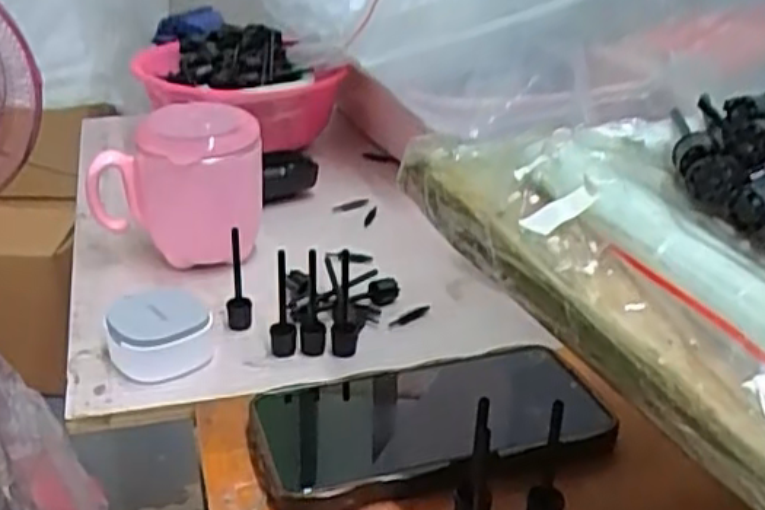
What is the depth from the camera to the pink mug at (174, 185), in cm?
55.4
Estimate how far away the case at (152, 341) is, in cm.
47.3
